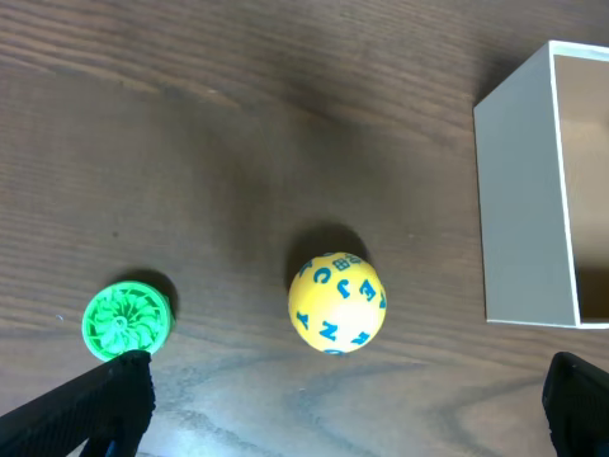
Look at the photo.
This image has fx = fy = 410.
**Question:** Work out whether point x=249, y=175 or point x=132, y=319 is the more distant one.
**Answer:** Point x=249, y=175.

**Question:** Tell me the distance from the viewpoint to point x=359, y=408.
**Answer:** Around 0.300 metres.

**Question:** If I'm looking through this camera, how far away is point x=453, y=221?
**Answer:** Around 0.334 metres.

**Question:** What's the z-distance of point x=281, y=315 from the camera?
**Answer:** Around 0.306 metres.

**Question:** Estimate how far point x=453, y=221 lies from point x=494, y=193 in the physical scene.
**Answer:** Around 0.039 metres.

**Question:** Camera-to-point x=494, y=193 range?
**Answer:** Around 0.318 metres.

**Question:** Judge whether point x=231, y=406 lies more than 0.5 metres away from the camera.
**Answer:** No.

